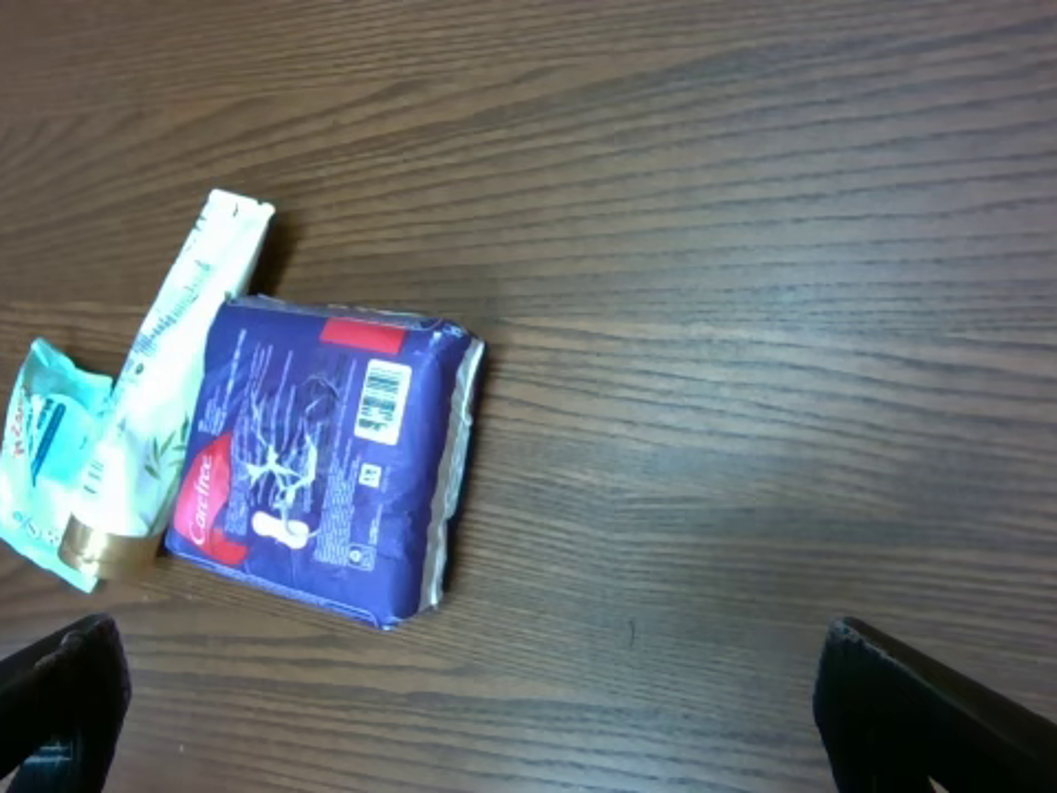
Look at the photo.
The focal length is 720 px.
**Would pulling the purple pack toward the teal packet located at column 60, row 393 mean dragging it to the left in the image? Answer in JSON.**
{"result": "yes"}

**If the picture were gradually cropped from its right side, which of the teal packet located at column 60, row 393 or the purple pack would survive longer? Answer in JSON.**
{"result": "the teal packet"}

